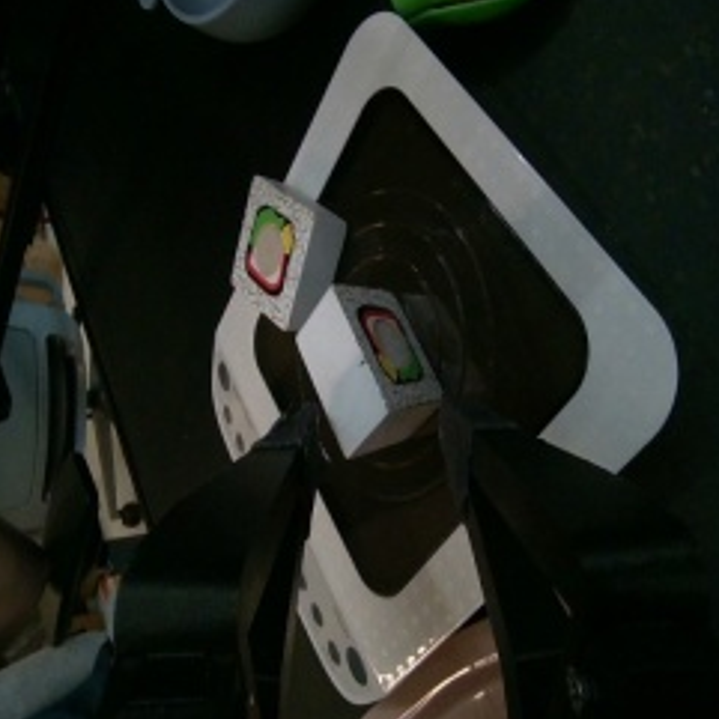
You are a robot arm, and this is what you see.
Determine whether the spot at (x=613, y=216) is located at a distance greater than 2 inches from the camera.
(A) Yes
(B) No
(A)
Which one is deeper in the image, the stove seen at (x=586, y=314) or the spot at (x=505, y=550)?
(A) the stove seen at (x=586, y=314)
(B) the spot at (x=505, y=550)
(A)
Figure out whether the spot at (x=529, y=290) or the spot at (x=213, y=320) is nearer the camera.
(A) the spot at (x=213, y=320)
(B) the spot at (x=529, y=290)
(B)
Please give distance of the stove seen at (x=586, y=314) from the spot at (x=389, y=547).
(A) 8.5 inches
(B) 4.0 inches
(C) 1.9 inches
(B)
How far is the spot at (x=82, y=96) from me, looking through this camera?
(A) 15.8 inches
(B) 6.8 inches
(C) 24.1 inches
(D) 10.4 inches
(A)
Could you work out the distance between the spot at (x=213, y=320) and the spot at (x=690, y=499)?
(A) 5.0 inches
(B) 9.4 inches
(B)
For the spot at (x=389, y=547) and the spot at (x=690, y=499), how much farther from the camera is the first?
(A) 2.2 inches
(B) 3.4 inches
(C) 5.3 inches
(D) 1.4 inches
(A)
